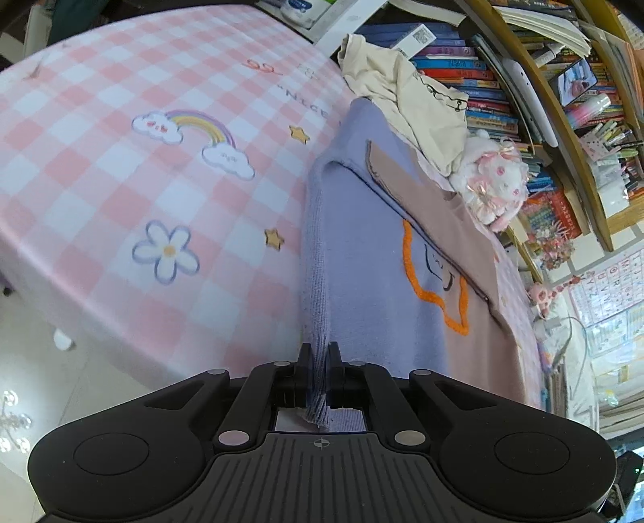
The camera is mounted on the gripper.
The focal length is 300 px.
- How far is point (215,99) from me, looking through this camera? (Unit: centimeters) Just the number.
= 22.8
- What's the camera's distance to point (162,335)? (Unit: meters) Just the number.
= 0.135
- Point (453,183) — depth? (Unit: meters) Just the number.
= 0.571
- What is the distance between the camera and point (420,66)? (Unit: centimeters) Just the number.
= 51.0
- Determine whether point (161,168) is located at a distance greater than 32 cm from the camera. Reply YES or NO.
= NO
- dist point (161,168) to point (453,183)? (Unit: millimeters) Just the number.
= 568
